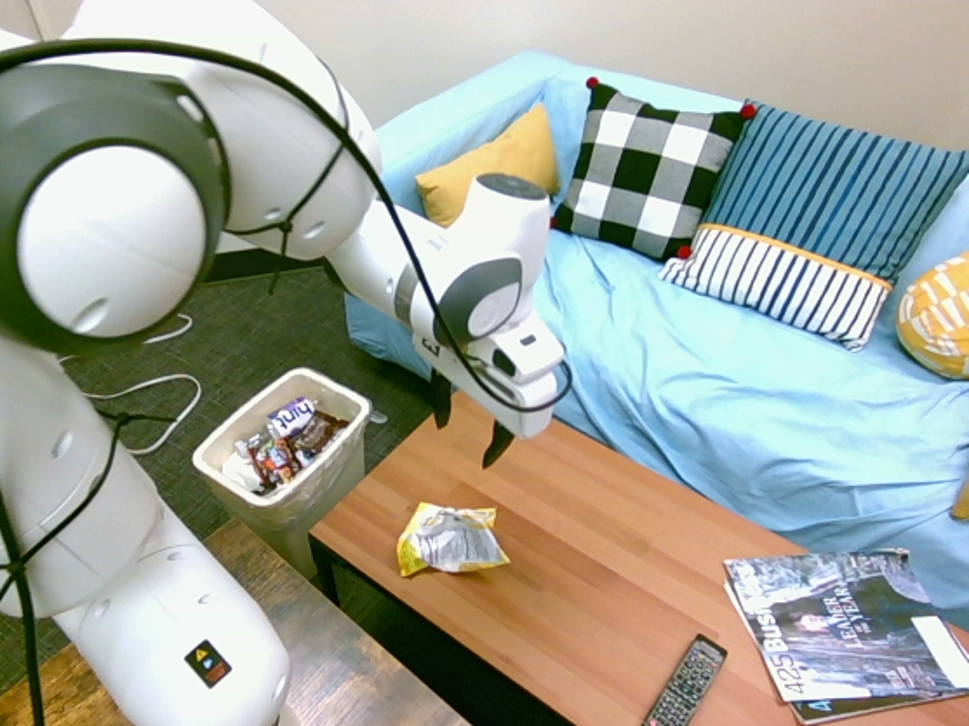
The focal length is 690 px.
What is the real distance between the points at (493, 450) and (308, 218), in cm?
47.2
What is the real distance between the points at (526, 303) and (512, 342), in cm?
4.1
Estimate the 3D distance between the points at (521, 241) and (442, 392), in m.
0.266
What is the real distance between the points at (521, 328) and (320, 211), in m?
0.354
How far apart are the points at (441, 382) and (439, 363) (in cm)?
3.5
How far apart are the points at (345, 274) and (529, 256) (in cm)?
17.5
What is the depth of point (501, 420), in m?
0.776
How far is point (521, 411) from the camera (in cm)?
73.0
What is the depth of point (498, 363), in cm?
70.3
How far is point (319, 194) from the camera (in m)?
0.386
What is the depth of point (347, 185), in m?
0.395
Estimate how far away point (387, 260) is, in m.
0.612
